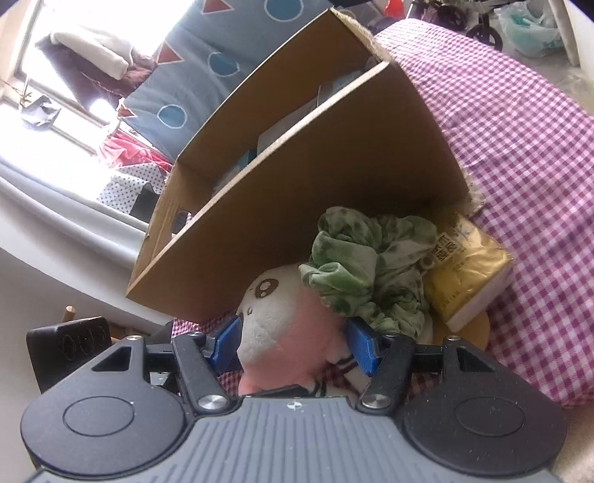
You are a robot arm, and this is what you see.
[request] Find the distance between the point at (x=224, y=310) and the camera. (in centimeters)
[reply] 30.3 centimeters.
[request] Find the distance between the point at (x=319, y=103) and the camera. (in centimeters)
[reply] 32.4 centimeters.
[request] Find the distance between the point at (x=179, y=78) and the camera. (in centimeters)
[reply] 146.8 centimeters.
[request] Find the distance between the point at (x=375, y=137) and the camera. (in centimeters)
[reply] 14.3 centimeters.
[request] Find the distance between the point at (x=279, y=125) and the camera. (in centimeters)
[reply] 38.7 centimeters.
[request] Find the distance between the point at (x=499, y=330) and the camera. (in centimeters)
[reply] 13.1 centimeters.
